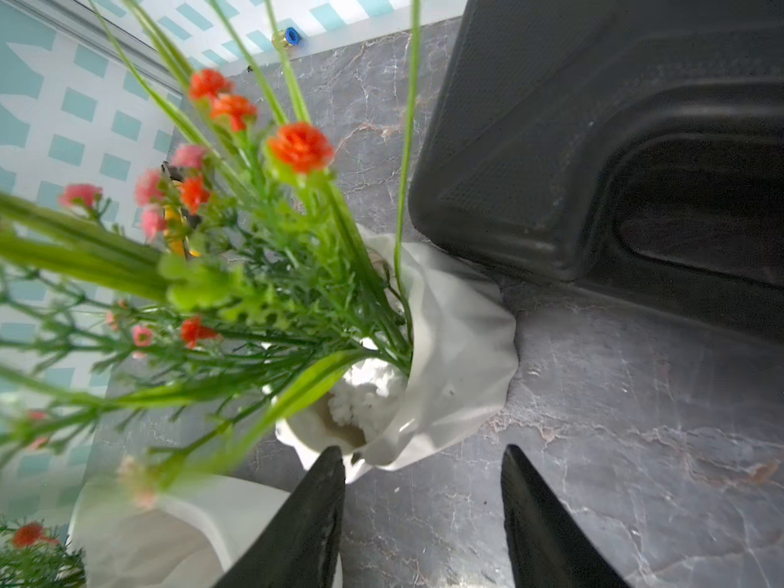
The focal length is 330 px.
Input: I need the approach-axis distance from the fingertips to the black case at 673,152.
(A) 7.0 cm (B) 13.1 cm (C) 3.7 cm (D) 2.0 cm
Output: (C)
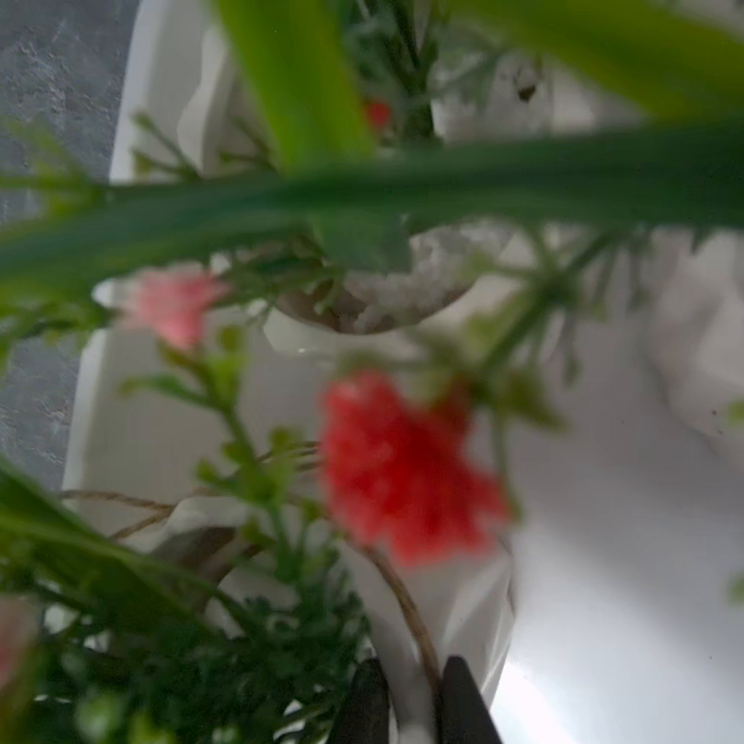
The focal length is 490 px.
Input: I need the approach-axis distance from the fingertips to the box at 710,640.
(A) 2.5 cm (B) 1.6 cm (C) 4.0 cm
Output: (C)
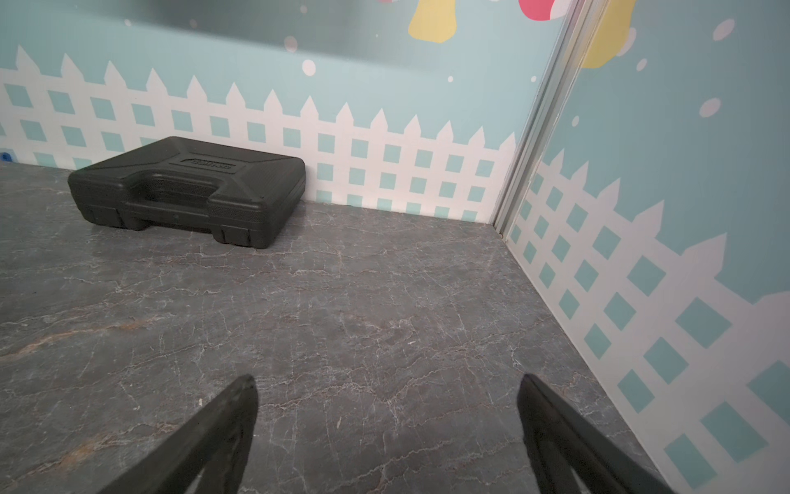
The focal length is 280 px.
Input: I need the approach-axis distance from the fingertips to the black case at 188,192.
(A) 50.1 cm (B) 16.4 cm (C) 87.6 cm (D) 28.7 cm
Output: (D)
